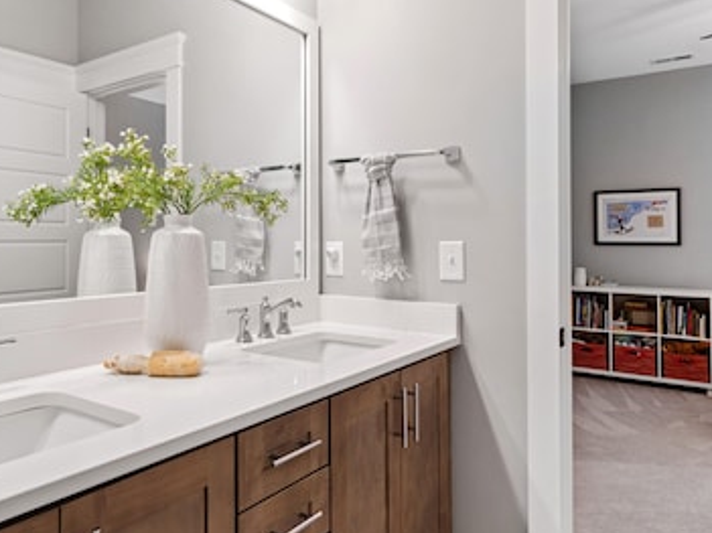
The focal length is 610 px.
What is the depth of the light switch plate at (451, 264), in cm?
200.0
